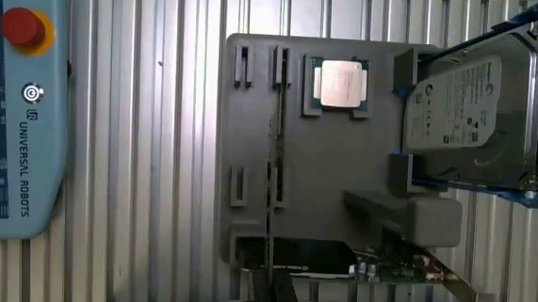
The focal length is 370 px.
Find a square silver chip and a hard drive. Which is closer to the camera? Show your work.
Square silver chip: pixel (341, 87), depth ≈ 34.0 cm
Hard drive: pixel (467, 107), depth ≈ 26.4 cm
Depths: 26.4 < 34.0
Closer to the camera: hard drive
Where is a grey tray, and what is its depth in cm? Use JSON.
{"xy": [317, 183], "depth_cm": 35.5}
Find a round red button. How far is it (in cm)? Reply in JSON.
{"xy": [24, 28], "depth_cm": 28.3}
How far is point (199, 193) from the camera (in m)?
0.358
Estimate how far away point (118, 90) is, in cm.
35.2
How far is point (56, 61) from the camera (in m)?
0.306
